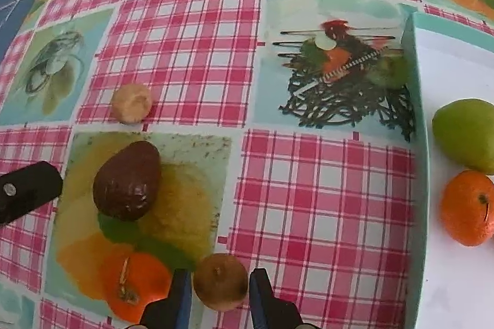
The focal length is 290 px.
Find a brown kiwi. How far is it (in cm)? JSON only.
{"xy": [219, 278], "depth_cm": 11.9}
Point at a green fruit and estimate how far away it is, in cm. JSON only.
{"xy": [457, 132], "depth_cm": 10.5}
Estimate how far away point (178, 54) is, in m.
0.178
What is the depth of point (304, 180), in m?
0.145
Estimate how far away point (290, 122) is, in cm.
15.2
